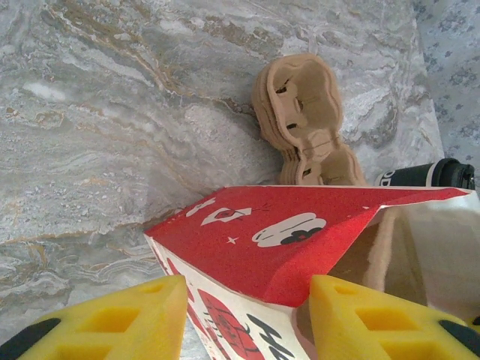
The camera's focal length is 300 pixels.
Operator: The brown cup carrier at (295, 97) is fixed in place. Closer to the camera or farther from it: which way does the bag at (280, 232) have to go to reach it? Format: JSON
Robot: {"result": "farther"}
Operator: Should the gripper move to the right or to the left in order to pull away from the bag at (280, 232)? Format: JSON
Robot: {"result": "left"}
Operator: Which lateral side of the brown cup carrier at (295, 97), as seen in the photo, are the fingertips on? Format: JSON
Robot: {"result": "left"}
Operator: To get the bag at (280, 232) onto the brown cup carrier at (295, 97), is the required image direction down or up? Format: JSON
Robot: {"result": "up"}
